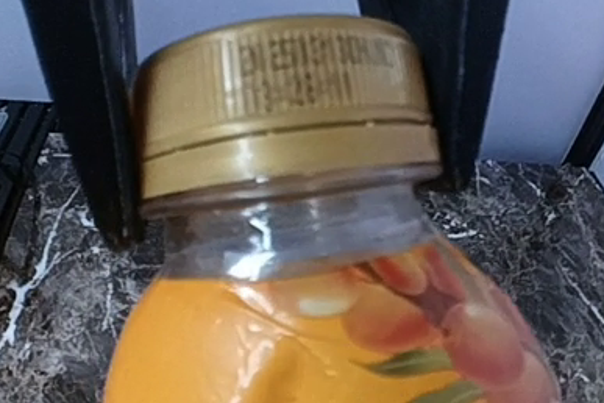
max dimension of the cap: 3.4 cm
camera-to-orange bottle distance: 4.7 cm
